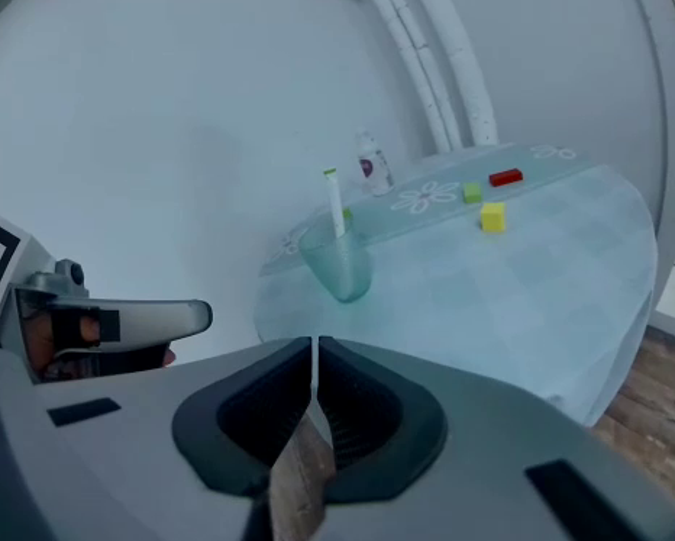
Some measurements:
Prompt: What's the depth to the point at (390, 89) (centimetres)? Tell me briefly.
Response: In this image, the depth of the point at (390, 89) is roughly 83.2 centimetres.

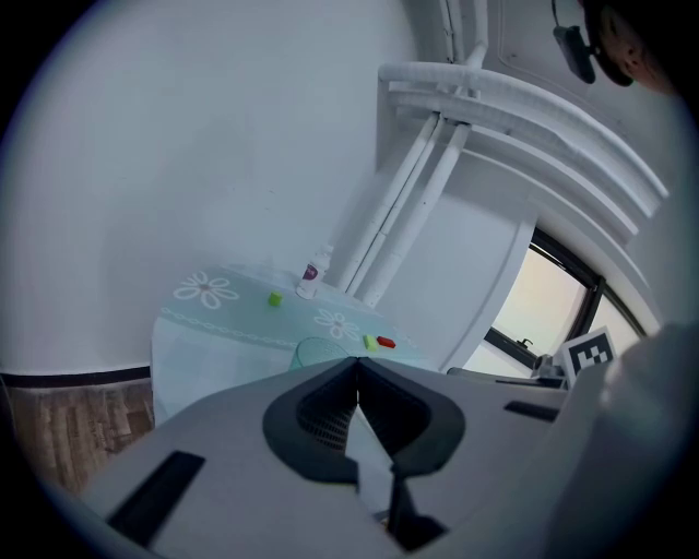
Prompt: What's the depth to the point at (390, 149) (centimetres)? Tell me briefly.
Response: In this image, the depth of the point at (390, 149) is roughly 104.2 centimetres.

